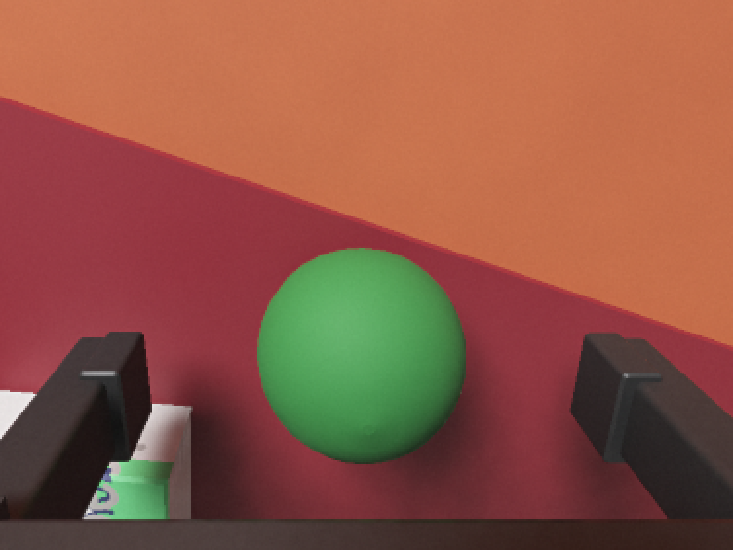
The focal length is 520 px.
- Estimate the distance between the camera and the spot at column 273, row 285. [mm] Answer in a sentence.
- The camera is separated from the spot at column 273, row 285 by 118 millimeters.
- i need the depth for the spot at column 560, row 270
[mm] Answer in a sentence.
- The depth of the spot at column 560, row 270 is 125 millimeters.
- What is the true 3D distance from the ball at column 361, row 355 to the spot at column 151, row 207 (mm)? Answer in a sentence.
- Taking depth into account, the ball at column 361, row 355 and the spot at column 151, row 207 are 57 millimeters apart.
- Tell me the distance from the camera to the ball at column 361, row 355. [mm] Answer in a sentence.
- The ball at column 361, row 355 appears at a camera distance of 84 millimeters.
